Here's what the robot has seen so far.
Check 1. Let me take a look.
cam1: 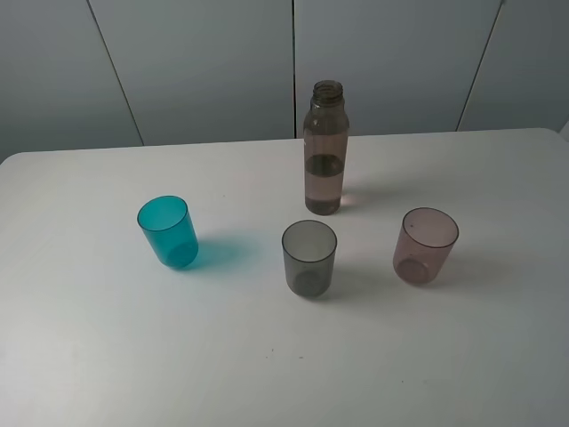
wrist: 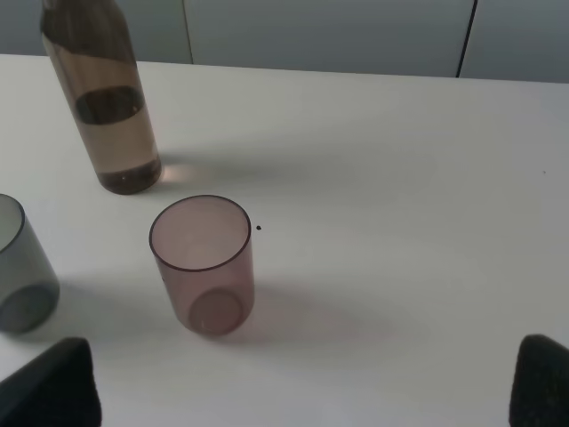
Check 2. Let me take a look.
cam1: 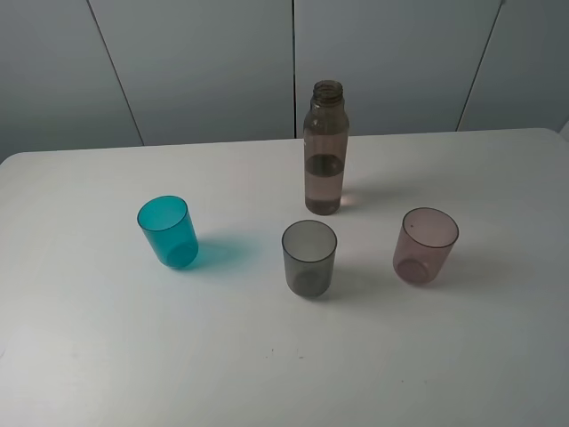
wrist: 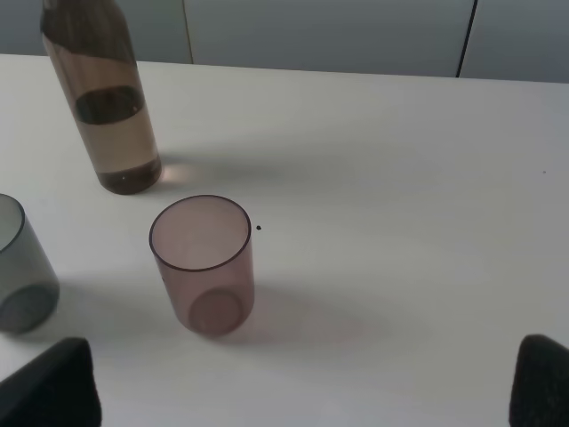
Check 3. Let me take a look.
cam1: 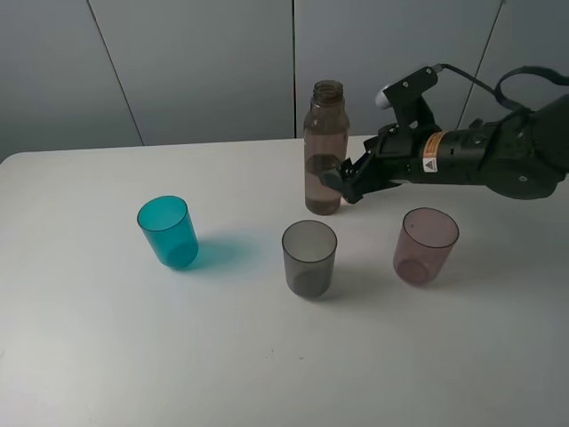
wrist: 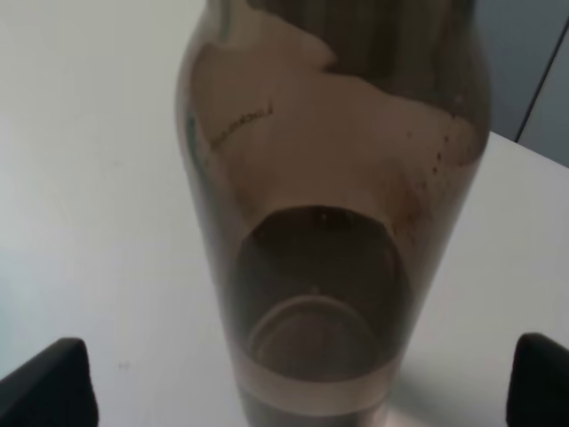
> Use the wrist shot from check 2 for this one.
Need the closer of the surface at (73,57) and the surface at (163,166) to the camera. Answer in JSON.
{"value": "surface at (73,57)"}
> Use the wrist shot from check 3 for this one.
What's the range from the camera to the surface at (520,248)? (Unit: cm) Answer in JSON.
{"value_cm": 32.4}
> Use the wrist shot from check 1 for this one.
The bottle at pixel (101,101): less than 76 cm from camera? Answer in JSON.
{"value": true}
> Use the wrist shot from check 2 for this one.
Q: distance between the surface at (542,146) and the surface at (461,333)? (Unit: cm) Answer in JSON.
{"value_cm": 27.6}
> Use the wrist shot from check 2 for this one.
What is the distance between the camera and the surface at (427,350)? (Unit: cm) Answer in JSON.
{"value_cm": 40.4}
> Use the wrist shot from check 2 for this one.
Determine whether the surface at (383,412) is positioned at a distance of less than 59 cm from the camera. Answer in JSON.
{"value": true}
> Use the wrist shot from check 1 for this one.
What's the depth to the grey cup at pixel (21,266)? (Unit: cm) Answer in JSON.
{"value_cm": 36.9}
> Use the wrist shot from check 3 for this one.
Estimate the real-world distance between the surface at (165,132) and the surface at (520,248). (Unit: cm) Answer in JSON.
{"value_cm": 24.3}
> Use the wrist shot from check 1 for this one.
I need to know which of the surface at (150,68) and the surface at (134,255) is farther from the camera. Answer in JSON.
{"value": "surface at (150,68)"}
